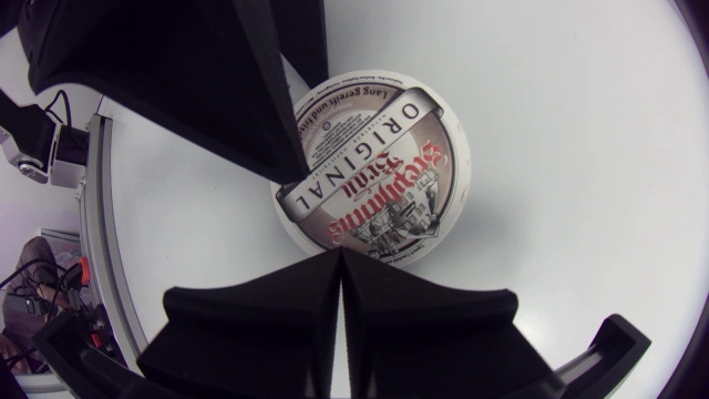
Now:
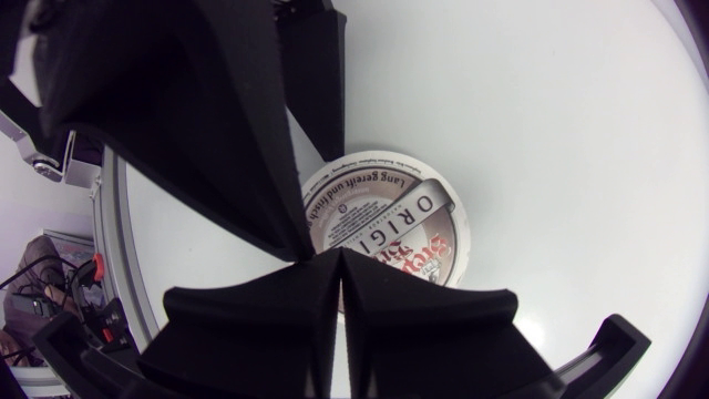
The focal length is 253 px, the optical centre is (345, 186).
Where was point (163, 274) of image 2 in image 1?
[147, 276]
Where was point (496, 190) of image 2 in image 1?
[517, 187]
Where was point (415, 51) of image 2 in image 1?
[417, 25]
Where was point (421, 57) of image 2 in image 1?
[424, 31]
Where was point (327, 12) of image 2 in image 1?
out of view
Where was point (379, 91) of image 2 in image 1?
[375, 69]
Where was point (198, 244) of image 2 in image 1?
[177, 247]
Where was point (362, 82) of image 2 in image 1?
[355, 60]
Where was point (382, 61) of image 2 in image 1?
[379, 36]
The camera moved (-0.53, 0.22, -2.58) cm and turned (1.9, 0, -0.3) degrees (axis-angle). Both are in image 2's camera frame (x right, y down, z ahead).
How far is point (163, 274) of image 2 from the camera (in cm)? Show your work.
Same point in image 1: (147, 276)
Lens distortion: too large to triangulate
Depth by eye ≈ 19.7 cm
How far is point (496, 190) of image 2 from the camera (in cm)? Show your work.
Same point in image 1: (517, 187)
Lens distortion: too large to triangulate
Depth by eye ≈ 12.2 cm
